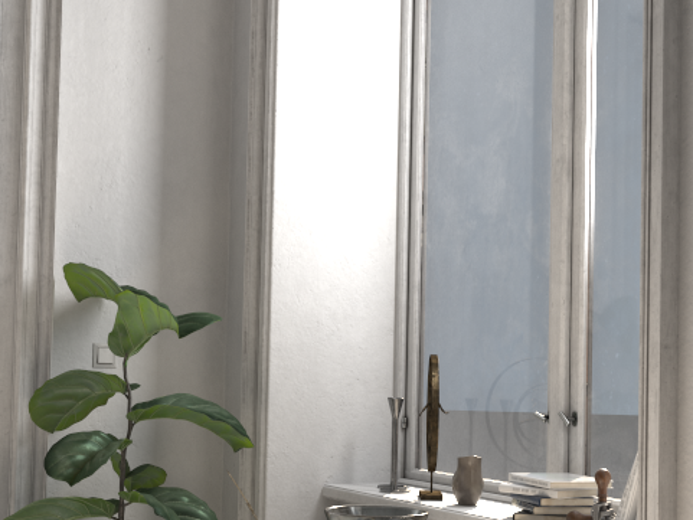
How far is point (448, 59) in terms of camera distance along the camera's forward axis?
418cm

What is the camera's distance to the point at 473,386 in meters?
3.93

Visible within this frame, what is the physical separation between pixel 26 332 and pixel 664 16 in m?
2.41

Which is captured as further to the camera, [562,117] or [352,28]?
[352,28]

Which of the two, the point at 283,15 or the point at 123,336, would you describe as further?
the point at 283,15

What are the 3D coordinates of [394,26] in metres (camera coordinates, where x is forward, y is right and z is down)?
(4.37, 0.16, -0.79)

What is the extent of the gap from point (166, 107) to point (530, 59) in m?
1.29

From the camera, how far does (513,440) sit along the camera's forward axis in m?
3.72

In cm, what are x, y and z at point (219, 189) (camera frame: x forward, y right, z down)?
(442, -44, -24)

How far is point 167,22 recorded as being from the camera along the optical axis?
4381 mm

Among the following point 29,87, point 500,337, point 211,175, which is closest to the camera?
point 500,337

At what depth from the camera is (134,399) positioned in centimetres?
423

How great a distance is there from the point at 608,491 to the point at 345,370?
3.72 ft

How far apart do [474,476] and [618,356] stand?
0.54 metres

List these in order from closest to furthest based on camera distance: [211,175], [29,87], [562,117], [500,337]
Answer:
1. [562,117]
2. [500,337]
3. [29,87]
4. [211,175]

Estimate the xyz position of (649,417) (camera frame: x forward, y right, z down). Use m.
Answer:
(2.45, 0.58, 0.30)

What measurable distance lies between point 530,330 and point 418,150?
2.88 ft

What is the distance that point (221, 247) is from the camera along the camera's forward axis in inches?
174

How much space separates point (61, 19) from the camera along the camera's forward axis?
4.16 m

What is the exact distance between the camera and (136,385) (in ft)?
12.8

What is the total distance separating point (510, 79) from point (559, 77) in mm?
313

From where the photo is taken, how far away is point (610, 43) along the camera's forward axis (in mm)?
3449
